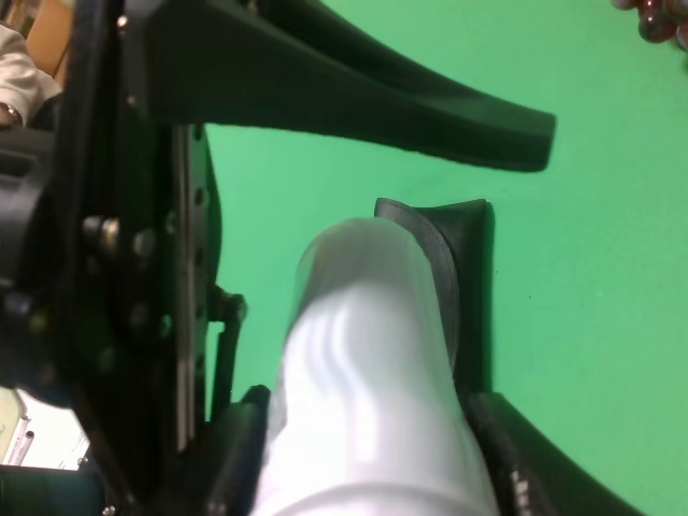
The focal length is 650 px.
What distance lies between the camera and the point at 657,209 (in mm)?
346

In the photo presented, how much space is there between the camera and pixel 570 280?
36.5 cm

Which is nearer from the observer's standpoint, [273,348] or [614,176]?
[614,176]

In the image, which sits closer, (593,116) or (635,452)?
(635,452)

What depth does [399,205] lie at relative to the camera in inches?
17.88

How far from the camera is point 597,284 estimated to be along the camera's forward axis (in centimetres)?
35.5

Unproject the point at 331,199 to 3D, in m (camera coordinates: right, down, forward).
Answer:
(-0.012, -0.047, 0.518)

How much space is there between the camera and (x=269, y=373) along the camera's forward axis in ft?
1.684

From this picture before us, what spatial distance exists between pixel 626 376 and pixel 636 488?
5.3cm

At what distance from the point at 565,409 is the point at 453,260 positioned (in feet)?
0.356

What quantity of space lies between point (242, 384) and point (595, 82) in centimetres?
33.4

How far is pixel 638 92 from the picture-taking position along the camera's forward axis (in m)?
0.371

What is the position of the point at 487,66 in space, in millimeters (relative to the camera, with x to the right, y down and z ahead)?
(97, -132, 450)

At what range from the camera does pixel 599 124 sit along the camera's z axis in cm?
38.2

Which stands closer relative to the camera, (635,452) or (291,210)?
(635,452)

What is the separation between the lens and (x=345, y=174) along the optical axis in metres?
0.516

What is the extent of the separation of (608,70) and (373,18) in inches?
8.80
